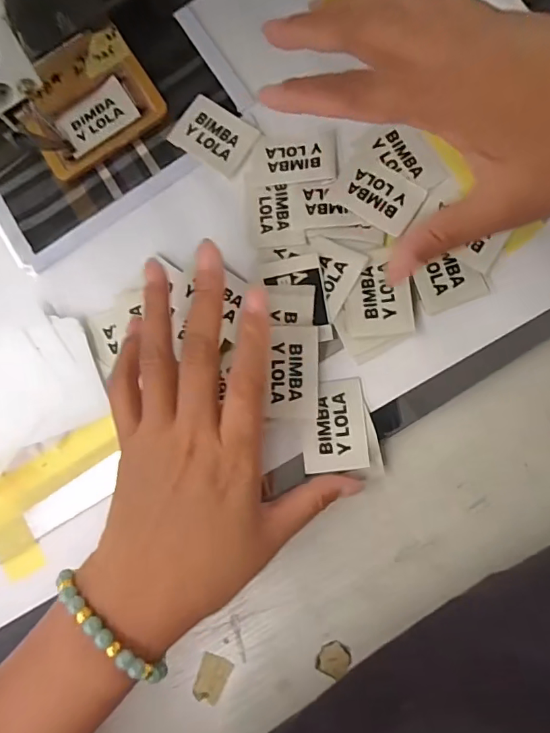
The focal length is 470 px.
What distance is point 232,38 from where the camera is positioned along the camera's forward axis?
29.4 cm

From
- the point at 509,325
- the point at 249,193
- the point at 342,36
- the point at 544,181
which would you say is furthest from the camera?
the point at 249,193

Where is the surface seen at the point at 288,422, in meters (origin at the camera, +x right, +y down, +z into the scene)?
(0.007, 0.030, 0.257)

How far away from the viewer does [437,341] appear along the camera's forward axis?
0.852 feet

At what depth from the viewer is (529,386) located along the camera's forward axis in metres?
0.264

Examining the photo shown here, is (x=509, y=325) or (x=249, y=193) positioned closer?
(x=509, y=325)

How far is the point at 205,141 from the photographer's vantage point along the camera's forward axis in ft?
0.943

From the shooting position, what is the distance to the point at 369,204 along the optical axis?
0.266 m

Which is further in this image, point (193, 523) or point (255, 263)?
point (255, 263)

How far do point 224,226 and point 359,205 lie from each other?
79 mm

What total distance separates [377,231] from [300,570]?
196mm

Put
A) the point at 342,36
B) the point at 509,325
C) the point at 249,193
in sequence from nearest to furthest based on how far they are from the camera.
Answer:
the point at 342,36, the point at 509,325, the point at 249,193

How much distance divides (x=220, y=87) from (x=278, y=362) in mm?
178

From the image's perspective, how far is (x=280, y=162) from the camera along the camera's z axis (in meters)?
0.281

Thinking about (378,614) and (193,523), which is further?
(378,614)

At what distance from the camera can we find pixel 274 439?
257 mm

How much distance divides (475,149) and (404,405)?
0.423 feet

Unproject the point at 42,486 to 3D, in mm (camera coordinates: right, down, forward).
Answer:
(-134, 69, 273)

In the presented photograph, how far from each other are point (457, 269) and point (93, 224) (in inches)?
8.57

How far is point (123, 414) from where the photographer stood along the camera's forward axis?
0.775ft

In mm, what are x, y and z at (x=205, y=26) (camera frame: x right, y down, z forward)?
(-44, -215, 299)

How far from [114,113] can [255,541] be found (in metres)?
0.272

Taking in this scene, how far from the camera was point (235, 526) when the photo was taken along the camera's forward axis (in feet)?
0.718
